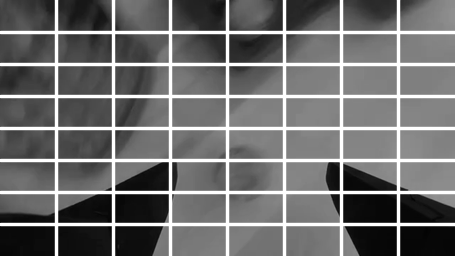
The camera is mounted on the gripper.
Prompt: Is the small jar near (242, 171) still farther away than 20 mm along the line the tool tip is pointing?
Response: Yes.

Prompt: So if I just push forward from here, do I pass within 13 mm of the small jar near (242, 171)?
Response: No.

